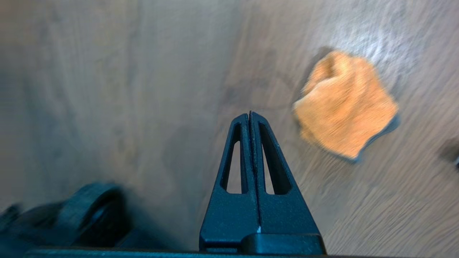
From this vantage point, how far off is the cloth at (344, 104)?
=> Approximately 29.7 cm
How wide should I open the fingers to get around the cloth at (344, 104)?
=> Approximately 13.1 cm
